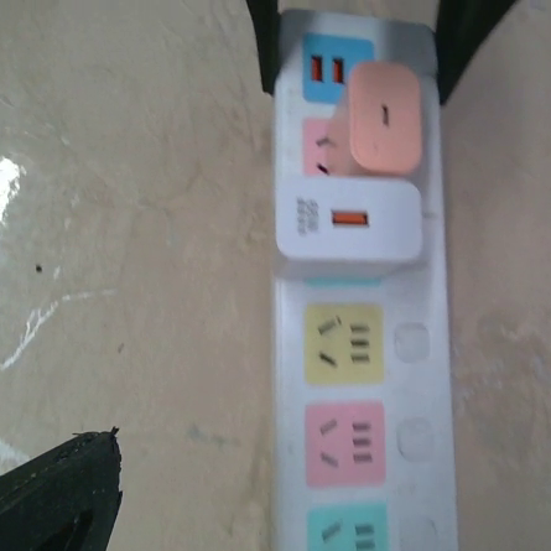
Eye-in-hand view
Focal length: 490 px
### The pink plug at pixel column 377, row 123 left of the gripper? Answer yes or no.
no

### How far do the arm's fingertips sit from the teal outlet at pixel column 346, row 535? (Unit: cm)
12.0 cm

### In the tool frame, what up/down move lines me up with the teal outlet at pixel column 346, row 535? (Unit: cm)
down 10.3 cm

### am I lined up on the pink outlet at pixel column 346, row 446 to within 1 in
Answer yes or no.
no

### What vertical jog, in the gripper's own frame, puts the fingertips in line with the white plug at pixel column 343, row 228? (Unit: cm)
up 2.1 cm

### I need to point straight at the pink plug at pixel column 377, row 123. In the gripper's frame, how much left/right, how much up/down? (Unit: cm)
right 1.2 cm and up 5.0 cm

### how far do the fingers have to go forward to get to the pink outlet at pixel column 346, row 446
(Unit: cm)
8.2 cm

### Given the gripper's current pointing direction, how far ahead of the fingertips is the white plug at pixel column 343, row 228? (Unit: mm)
84 mm

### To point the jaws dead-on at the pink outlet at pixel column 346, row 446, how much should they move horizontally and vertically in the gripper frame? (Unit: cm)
right 0.2 cm and down 7.3 cm

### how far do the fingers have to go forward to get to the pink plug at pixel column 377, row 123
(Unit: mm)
116 mm

